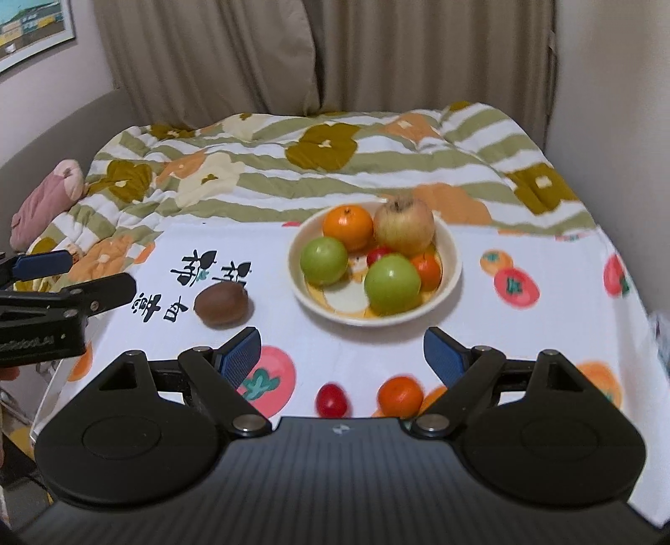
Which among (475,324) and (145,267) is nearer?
(475,324)

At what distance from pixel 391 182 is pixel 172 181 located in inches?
29.44

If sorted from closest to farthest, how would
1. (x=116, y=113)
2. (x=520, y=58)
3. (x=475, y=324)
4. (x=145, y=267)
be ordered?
1. (x=475, y=324)
2. (x=145, y=267)
3. (x=520, y=58)
4. (x=116, y=113)

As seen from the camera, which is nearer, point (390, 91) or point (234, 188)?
point (234, 188)

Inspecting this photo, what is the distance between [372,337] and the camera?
11.93 inches

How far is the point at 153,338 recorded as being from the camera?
1.054ft

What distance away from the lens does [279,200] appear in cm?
84.4

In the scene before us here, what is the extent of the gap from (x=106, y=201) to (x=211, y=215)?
0.463 metres

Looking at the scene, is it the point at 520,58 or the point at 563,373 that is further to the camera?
the point at 520,58

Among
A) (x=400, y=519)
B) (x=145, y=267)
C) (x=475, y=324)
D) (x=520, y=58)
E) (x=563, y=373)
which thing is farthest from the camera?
(x=520, y=58)

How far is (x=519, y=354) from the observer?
0.264 meters

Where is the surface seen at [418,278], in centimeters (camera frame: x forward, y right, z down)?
(29.3, 7.7, 2.0)

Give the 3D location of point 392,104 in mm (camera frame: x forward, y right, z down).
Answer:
(1250, 236, -676)

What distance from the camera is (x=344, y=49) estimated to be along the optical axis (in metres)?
1.081

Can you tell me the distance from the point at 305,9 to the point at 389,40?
0.369 metres

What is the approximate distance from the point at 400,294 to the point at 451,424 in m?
0.235

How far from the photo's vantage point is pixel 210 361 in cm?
9.2

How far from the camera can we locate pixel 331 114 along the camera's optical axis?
1233mm

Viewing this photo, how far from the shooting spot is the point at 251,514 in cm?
3.3

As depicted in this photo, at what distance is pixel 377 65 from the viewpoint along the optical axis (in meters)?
1.125

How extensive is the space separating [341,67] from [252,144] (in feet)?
1.619

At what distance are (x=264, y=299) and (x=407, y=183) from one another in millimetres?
571

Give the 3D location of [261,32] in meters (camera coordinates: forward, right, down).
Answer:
(0.983, -0.310, -0.898)
